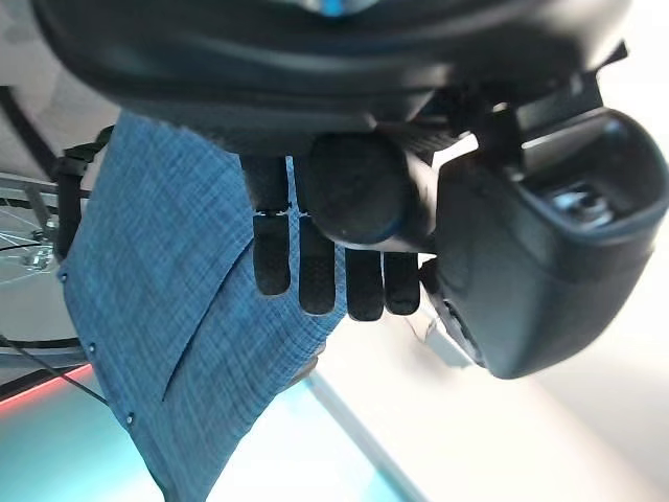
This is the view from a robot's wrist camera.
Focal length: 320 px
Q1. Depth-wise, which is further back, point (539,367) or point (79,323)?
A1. point (79,323)

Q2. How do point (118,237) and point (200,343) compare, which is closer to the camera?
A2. point (200,343)

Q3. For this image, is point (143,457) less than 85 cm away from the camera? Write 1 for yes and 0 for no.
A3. 1

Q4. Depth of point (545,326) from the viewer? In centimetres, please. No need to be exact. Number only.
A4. 6

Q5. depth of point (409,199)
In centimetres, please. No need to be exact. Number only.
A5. 7

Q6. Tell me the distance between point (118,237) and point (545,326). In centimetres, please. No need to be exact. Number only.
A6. 45

